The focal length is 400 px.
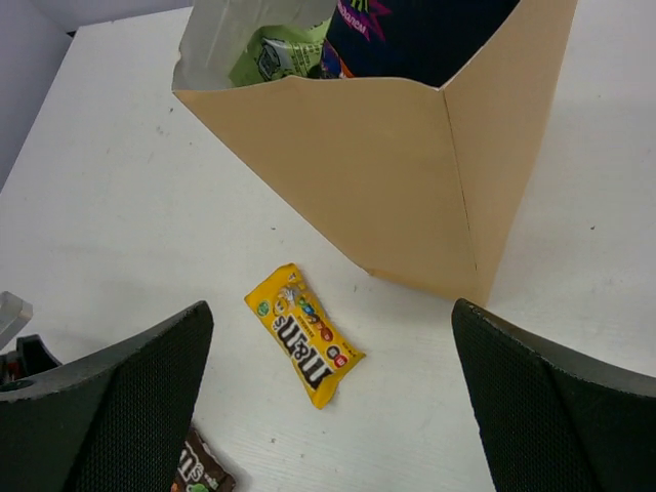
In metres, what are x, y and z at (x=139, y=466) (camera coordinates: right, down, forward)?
(-0.046, 0.050, 0.093)

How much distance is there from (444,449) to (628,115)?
33.9cm

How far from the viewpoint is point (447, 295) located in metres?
0.347

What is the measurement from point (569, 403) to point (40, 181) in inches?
30.20

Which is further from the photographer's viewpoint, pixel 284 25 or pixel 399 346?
pixel 399 346

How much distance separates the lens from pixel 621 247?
1.081 feet

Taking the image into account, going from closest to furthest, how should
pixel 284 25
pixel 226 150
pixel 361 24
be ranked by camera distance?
1. pixel 361 24
2. pixel 284 25
3. pixel 226 150

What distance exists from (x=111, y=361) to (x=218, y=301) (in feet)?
1.192

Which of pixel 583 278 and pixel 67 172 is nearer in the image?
pixel 583 278

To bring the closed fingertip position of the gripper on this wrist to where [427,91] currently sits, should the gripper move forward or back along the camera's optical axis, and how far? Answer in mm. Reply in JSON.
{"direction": "back", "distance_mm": 29}

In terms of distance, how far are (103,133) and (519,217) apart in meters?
0.603

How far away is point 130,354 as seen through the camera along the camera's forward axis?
9.3 cm

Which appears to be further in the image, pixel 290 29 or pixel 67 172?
pixel 67 172

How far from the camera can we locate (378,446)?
34.1cm

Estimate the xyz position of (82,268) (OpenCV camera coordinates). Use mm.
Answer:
(-338, 21, 532)

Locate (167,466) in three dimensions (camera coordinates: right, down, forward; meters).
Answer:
(-0.046, 0.058, 0.108)

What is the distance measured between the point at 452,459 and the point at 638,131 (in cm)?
32.7

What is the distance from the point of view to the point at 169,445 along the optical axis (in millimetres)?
109

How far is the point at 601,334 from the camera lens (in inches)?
12.37

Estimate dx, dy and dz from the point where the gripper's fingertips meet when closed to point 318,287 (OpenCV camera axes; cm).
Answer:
(-1.7, 1.8, 25.9)

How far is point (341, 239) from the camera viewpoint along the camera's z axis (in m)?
0.290

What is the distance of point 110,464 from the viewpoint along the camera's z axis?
0.265ft

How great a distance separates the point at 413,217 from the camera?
0.691ft

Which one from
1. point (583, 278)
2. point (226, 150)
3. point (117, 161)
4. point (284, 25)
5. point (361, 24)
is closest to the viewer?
point (361, 24)

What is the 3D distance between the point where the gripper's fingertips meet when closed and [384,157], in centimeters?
6.2

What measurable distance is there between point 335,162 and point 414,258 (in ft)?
0.392

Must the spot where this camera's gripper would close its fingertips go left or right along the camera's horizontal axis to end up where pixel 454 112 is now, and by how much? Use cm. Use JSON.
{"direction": "right", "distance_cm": 3.9}
